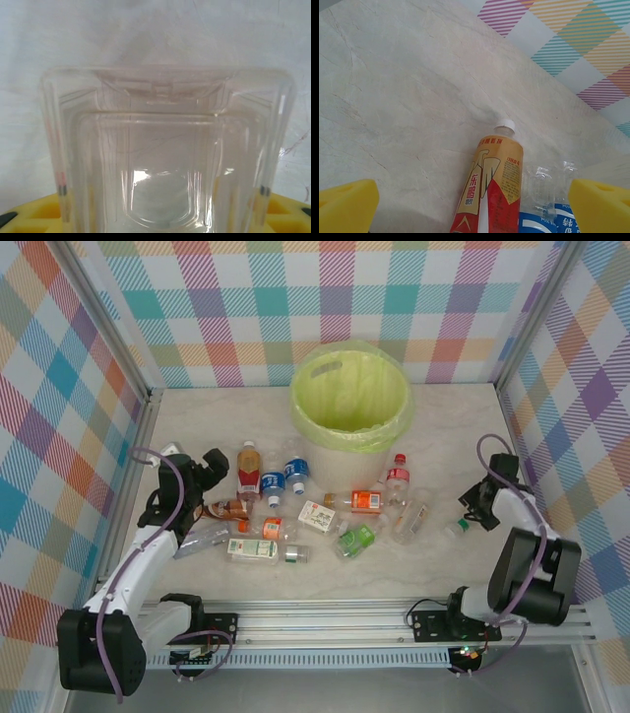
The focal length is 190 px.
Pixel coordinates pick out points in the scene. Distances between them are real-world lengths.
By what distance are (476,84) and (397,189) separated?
220 mm

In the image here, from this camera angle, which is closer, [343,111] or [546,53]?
[343,111]

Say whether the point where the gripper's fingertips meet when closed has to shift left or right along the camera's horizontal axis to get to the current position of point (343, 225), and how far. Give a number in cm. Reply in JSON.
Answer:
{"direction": "left", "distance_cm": 4.7}

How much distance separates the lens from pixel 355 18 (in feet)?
0.95

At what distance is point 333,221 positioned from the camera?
6.4cm

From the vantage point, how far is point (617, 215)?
0.07 m

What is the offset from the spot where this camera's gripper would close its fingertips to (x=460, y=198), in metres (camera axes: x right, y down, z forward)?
(-0.016, 0.073, 0.160)

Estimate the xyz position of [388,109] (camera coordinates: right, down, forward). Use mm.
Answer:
(-113, -11, 256)

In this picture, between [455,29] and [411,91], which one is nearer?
[411,91]

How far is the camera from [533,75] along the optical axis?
1.526ft

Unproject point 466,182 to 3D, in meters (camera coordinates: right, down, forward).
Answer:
(-0.008, 0.091, 0.265)

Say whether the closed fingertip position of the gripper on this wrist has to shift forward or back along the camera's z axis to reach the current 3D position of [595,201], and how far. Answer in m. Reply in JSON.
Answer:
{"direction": "back", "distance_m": 0.017}

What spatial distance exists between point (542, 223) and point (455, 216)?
0.338 feet

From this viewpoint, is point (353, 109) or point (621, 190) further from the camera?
point (353, 109)

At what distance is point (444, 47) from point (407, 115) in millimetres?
164

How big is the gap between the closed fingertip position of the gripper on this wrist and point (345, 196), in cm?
5.3

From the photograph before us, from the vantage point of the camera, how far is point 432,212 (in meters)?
0.23

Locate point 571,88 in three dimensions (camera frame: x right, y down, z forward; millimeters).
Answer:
(279, -79, 533)

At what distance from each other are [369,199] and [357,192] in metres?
0.01

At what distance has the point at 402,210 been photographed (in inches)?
8.47

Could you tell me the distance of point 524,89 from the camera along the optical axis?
0.42m

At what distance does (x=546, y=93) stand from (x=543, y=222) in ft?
1.01

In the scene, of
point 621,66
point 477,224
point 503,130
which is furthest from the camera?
point 621,66

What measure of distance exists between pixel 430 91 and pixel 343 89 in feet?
0.38

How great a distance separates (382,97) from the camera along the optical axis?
0.26 m

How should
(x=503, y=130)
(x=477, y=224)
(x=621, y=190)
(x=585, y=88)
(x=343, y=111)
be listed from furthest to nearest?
(x=585, y=88), (x=503, y=130), (x=343, y=111), (x=477, y=224), (x=621, y=190)

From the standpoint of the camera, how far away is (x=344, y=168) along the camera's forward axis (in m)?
0.20
